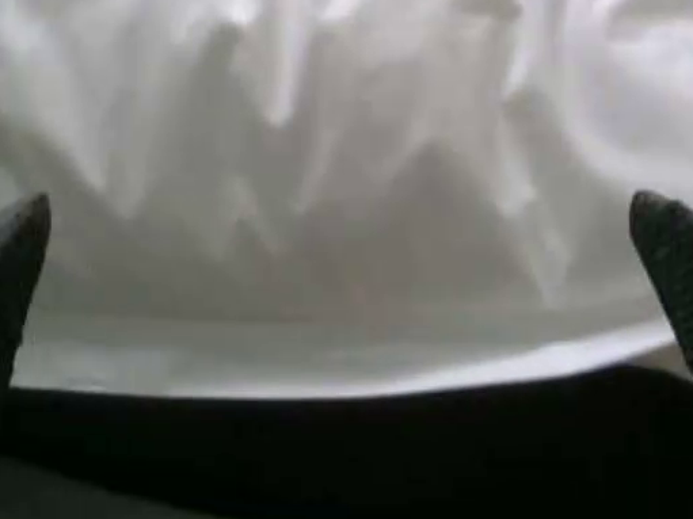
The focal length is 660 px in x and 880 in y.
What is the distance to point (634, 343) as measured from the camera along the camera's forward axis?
0.35 meters

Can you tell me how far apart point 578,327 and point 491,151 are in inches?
3.36

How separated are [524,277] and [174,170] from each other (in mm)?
191

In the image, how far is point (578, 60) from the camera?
1.124ft

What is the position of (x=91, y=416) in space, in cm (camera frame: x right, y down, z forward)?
(-18.4, 8.5, 46.9)

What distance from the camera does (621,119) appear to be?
0.34m

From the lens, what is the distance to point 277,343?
392 millimetres

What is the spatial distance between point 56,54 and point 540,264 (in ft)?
0.89

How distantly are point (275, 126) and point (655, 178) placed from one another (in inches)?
7.42

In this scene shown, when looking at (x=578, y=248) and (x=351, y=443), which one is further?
(x=351, y=443)

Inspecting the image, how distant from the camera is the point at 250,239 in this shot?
0.36 meters

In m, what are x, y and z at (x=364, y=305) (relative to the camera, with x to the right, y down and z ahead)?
(0.009, 0.019, 0.375)

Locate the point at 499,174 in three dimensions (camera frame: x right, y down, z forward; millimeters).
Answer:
(78, -33, 348)

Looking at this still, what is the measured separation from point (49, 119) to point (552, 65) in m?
0.27

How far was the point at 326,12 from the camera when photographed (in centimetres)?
33.3

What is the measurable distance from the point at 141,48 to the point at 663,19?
267 millimetres

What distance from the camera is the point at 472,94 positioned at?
1.121 feet

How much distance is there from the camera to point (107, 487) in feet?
1.66

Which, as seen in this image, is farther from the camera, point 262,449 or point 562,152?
point 262,449

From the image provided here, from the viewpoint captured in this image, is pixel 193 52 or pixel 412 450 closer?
pixel 193 52

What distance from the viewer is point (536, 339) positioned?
37.1cm
